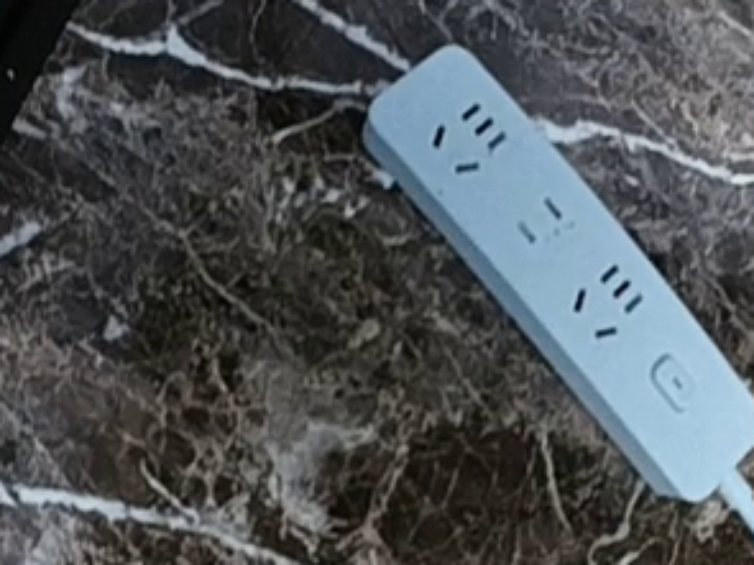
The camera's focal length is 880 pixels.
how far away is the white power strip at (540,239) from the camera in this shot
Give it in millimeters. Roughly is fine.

Roughly 280 millimetres from the viewpoint.

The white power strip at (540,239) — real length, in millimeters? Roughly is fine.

That's around 173 millimetres.

